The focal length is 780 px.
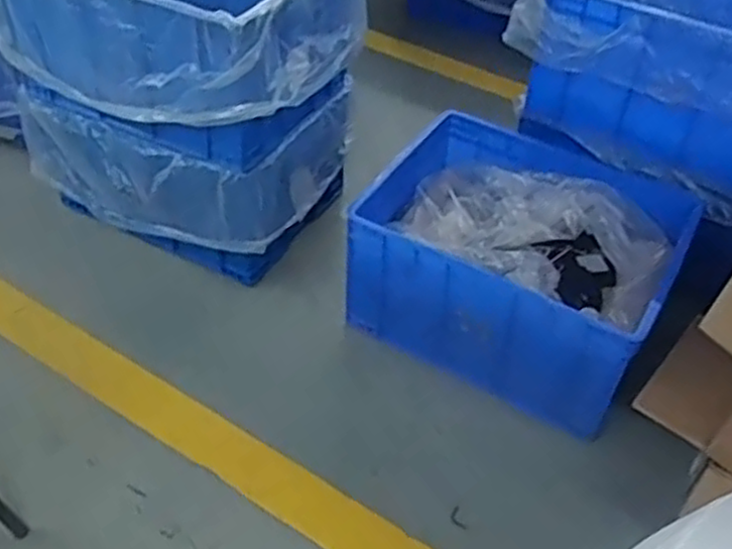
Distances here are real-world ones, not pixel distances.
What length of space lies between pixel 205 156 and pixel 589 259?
26.24 inches

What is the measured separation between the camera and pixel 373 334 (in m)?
1.367

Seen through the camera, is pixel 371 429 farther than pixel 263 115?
Yes

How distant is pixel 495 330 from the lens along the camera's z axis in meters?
1.246

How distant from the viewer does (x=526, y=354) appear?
124.1 cm

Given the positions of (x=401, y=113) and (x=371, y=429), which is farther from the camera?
(x=401, y=113)

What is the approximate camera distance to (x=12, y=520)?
110.4 centimetres

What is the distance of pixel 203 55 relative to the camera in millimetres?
1167

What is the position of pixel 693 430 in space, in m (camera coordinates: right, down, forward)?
(0.472, 0.225, 1.119)

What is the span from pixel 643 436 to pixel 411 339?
40.7 cm

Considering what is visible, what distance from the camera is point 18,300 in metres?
1.413

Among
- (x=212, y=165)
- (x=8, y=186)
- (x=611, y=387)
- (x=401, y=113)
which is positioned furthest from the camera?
(x=401, y=113)

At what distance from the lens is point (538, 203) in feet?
4.278

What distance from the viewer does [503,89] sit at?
1.873 meters

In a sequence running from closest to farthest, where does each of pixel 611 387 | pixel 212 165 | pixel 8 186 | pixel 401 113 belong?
pixel 611 387, pixel 212 165, pixel 8 186, pixel 401 113

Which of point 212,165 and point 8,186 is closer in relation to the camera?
point 212,165

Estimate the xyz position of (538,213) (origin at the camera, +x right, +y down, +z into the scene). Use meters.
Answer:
(0.289, -0.102, 1.295)

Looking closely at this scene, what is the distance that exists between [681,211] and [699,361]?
1.159ft

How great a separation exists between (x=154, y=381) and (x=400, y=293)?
1.493 ft

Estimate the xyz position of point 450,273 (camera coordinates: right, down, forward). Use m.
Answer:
(0.133, -0.001, 1.227)

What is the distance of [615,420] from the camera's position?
1.203 metres

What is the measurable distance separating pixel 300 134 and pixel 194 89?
0.772ft

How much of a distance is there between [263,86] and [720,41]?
2.514ft
